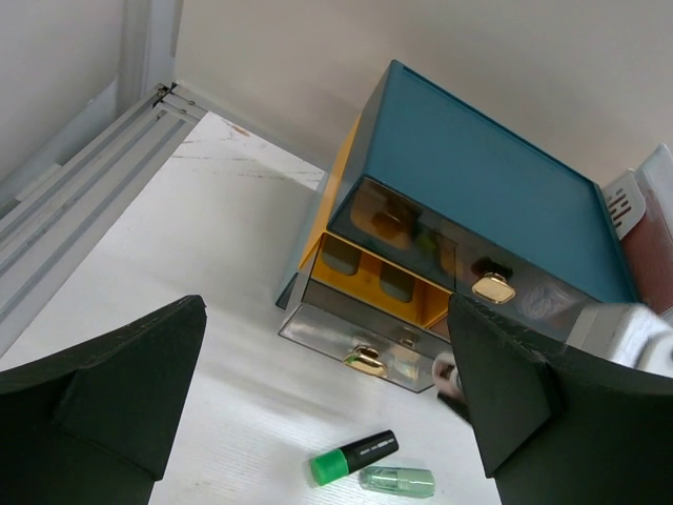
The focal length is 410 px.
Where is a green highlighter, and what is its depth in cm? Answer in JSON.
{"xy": [338, 463], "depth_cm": 40.9}
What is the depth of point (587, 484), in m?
0.070
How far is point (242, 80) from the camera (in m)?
0.636
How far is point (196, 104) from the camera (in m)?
0.657
